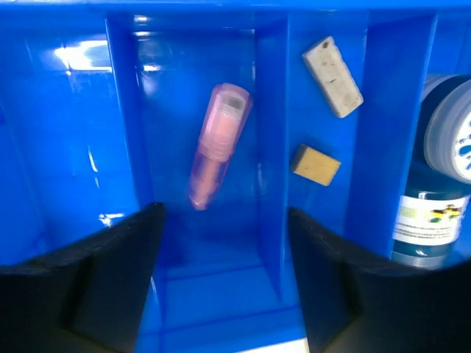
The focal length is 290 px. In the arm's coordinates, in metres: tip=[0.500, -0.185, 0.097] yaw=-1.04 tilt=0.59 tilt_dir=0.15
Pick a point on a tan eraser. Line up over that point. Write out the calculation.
Tan eraser: pixel (311, 165)
Spot straight below the gripper: (206, 173)
Offset right in the picture ≈ 0.079 m
Offset up in the picture ≈ 0.004 m
Picture right, in the arm's axes = (cos(yaw), sin(yaw)) = (cos(-1.04), sin(-1.04)) = (0.506, -0.862)
Picture up, in the arm's axes = (-sin(yaw), cos(yaw)) = (0.862, 0.506)
Move = offset right · picture right + offset up · picture up = 0.079 · (0.506, -0.862) + 0.004 · (0.862, 0.506) = (0.043, -0.066) m
Goal = tip + move = (0.500, -0.185) + (0.043, -0.066) = (0.543, -0.251) m
Length of the move = √(0.043² + (-0.066)²) = 0.079 m
Lined up before moving (within 0.02 m)? 0.079 ≥ 0.02, so no
